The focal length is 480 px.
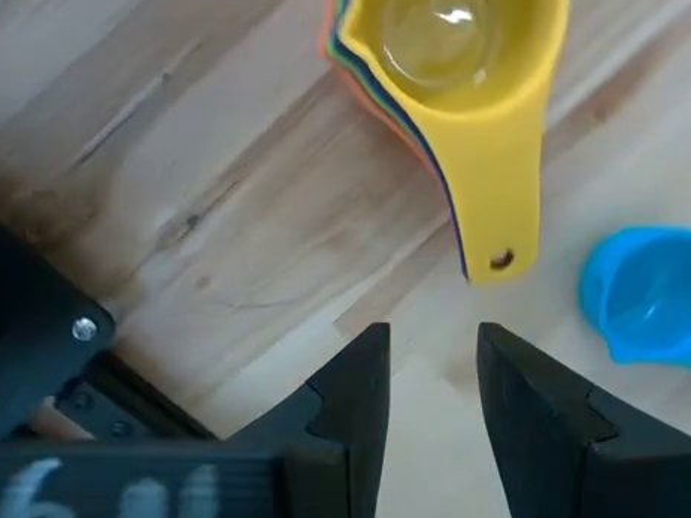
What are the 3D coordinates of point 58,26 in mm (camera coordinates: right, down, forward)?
(-112, -92, 201)

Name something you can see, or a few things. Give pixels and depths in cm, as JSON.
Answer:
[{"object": "yellow cup", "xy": [460, 50], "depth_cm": 17.3}]

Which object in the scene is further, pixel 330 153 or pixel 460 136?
pixel 330 153

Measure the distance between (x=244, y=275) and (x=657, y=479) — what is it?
0.676 ft

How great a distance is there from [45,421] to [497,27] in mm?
253

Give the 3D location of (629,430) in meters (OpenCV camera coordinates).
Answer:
(0.036, 0.022, 0.058)

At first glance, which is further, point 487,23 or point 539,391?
point 487,23

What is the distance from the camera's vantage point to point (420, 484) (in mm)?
274

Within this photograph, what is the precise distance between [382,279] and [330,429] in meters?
0.180

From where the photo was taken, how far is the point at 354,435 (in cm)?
6.2

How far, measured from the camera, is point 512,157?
16.6 cm

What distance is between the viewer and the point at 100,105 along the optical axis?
210mm

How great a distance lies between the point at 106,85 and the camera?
20.8 cm

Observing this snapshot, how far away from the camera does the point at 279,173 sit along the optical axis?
22.3 centimetres

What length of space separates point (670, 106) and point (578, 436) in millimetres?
238

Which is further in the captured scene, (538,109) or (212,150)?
(212,150)

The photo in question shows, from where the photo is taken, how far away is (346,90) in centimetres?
21.5

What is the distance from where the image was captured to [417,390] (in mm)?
258
